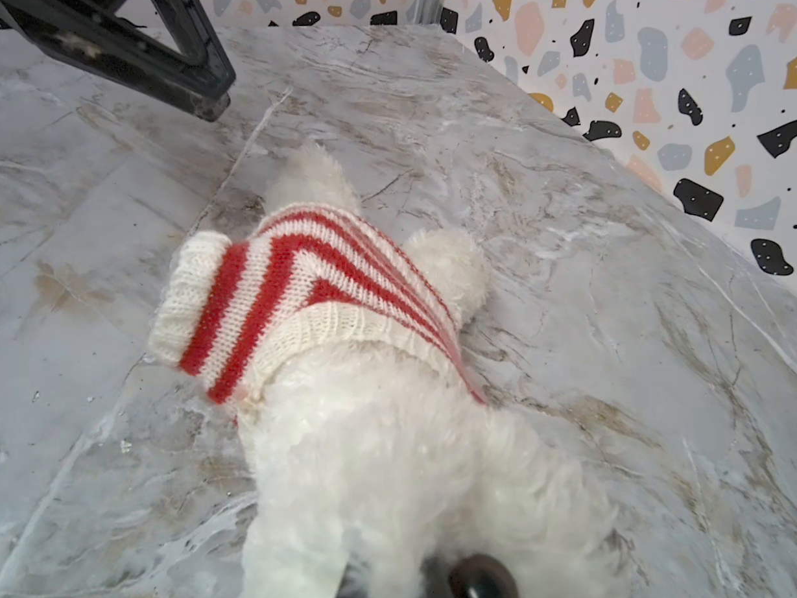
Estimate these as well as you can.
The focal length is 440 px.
the fluffy cream teddy bear at x=409, y=482 in-plane end effector correction	0.5 cm right; 1.2 cm up.
lateral correction for the dark eye at x=482, y=582	Right.
the red-and-white striped knit sweater at x=318, y=282 in-plane end effector correction	2.6 cm left; 2.3 cm up.
the red-and-white striped knit sweater at x=318, y=282 depth (from camera)	16.6 cm.
